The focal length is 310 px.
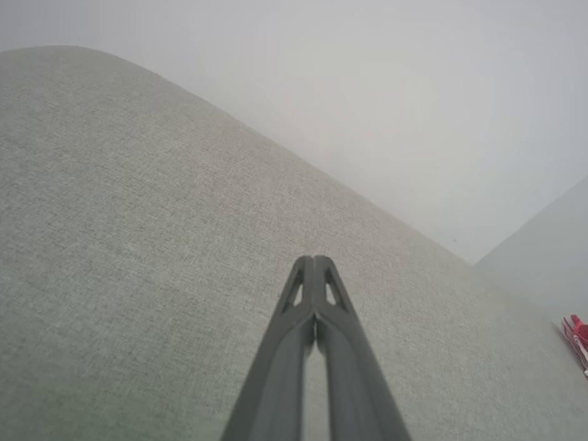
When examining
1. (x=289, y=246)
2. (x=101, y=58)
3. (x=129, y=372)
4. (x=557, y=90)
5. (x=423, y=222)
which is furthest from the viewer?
(x=423, y=222)

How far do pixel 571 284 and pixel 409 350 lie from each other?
977 mm

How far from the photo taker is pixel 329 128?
64.9 cm

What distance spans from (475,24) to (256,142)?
0.442 metres

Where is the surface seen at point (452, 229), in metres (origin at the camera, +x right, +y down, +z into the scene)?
(0.396, 0.021, 0.736)

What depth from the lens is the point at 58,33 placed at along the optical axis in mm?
622

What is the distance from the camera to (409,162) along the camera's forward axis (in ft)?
2.174

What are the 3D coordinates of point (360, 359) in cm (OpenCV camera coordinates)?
(1.4, 3.0, 6.4)

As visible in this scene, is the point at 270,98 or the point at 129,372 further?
the point at 270,98

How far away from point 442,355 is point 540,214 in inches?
28.22

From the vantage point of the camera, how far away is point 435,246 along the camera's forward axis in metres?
0.475

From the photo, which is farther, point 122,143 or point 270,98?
point 270,98

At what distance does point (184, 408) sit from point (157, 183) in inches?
6.77

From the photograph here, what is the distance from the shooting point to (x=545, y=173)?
633mm

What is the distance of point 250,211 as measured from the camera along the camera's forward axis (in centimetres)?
29.0

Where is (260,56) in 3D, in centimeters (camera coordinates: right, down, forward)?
(-6.3, -30.9, 59.8)

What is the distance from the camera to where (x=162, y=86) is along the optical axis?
42.0 cm

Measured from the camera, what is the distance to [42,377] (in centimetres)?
14.2

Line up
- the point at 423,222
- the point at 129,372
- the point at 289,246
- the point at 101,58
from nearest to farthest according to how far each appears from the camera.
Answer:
the point at 129,372, the point at 289,246, the point at 101,58, the point at 423,222

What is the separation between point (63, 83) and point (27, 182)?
6.45 inches

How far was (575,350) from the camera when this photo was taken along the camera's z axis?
0.465 m

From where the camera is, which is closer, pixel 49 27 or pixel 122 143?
pixel 122 143

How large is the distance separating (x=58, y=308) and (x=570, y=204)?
1016mm
